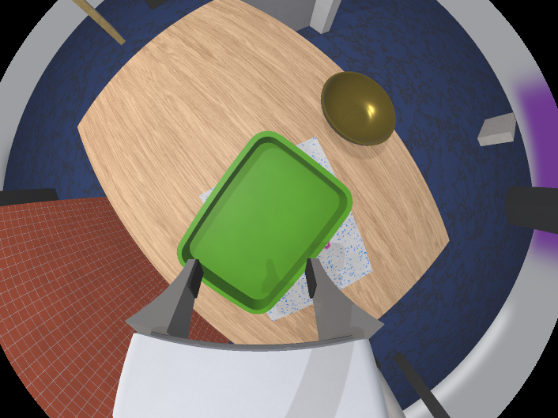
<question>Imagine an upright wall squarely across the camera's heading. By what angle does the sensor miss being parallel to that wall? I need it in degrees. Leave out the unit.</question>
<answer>84</answer>
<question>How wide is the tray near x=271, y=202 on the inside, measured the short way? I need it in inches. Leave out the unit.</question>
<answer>6.1</answer>
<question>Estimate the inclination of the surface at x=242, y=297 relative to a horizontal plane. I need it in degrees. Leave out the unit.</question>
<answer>88</answer>
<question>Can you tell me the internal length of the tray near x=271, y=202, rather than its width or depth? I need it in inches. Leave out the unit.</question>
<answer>8.8</answer>
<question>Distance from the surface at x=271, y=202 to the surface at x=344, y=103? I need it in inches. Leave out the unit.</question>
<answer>8.4</answer>
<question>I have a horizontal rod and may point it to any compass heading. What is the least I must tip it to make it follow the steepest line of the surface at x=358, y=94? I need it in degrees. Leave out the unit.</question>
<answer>41</answer>
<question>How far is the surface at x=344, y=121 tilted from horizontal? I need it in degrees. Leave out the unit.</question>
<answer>1</answer>
